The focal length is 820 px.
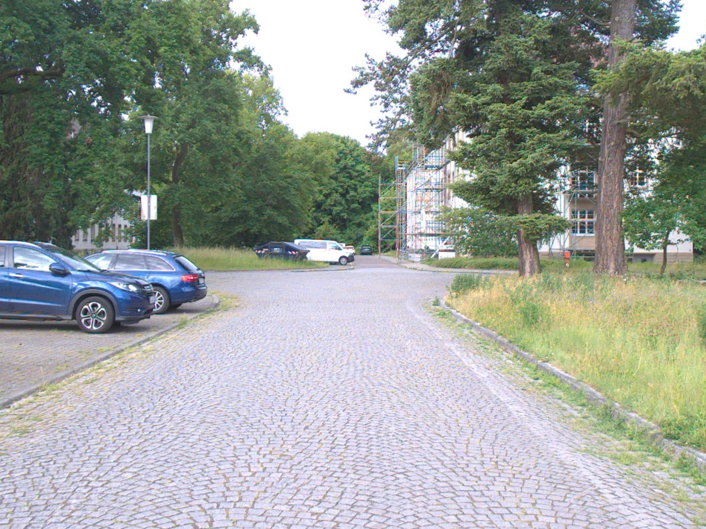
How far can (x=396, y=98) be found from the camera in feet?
106

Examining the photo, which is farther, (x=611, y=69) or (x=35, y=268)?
(x=611, y=69)

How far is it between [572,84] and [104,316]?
2248 cm

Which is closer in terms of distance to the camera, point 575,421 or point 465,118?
point 575,421

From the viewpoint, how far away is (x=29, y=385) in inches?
377

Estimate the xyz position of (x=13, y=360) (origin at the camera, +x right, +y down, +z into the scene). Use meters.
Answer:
(-4.75, 1.29, 11.63)

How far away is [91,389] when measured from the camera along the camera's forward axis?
927 cm

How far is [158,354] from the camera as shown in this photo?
40.2 feet

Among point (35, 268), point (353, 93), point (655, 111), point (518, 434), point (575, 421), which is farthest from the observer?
point (353, 93)

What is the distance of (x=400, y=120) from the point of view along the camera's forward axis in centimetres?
3107

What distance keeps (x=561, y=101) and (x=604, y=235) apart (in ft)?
14.5

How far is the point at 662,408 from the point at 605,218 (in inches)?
794

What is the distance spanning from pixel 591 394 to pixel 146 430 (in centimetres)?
470

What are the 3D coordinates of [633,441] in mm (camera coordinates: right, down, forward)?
(2431, 1459, 7156)

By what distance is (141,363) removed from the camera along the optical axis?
445 inches

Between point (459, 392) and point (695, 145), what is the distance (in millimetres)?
18115

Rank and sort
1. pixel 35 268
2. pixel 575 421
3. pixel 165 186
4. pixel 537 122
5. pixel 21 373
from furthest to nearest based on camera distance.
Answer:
pixel 165 186, pixel 537 122, pixel 35 268, pixel 21 373, pixel 575 421

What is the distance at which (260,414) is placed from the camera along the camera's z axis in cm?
746

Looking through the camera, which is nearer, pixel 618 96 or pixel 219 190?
pixel 618 96

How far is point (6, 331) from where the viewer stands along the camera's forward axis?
1555 cm

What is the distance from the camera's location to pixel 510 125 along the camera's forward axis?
2595 cm

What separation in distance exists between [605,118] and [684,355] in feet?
58.6

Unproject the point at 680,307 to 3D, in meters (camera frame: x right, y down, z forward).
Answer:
(6.11, 0.76, 15.34)
